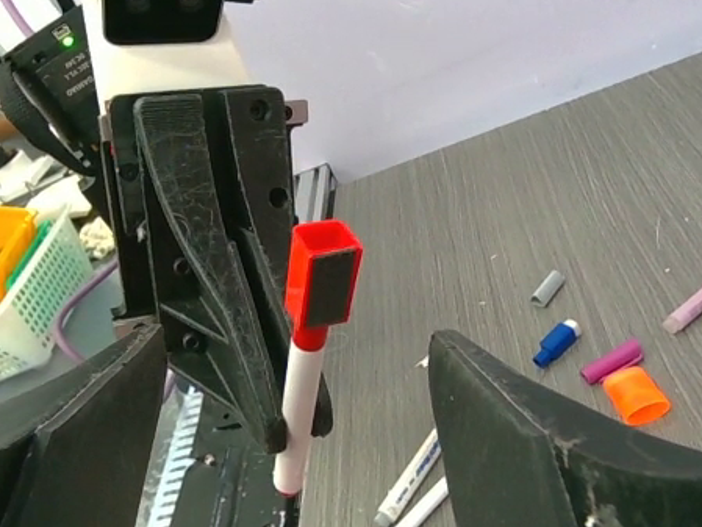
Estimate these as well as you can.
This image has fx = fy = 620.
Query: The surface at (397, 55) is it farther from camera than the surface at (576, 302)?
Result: Yep.
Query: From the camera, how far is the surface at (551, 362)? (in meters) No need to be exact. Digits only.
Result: 0.44
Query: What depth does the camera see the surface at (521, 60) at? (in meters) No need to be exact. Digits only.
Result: 0.72
